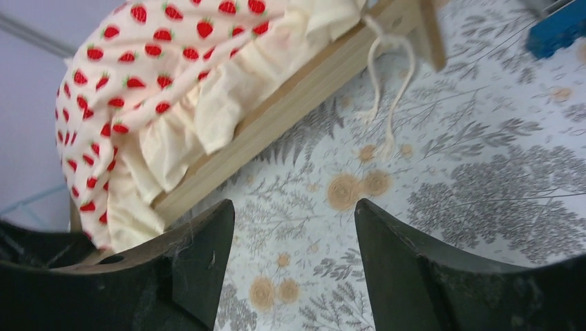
depth at pixel (x=227, y=300):
419 mm
depth of pixel (x=175, y=274):
78 mm
pixel (x=119, y=27) distance to camera:
310 mm
depth gap pixel (x=363, y=120) vs pixel (x=475, y=243):
93 mm
pixel (x=129, y=293) distance from pixel (x=478, y=170):
321 mm
est. distance pixel (x=363, y=120) to pixel (x=227, y=300):
309 mm
pixel (x=478, y=170) distance from viewpoint:
295 mm
